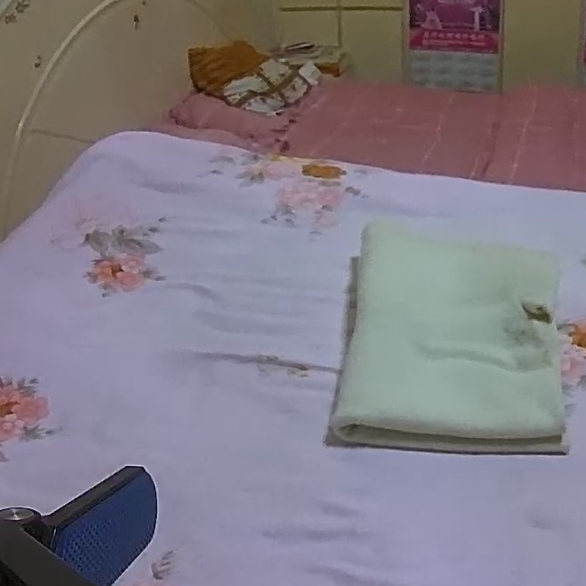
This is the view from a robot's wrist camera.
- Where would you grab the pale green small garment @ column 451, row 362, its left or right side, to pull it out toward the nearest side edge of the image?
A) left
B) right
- B
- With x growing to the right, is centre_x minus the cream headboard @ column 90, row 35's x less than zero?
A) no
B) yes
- A
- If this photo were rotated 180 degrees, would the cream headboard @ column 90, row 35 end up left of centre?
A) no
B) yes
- A
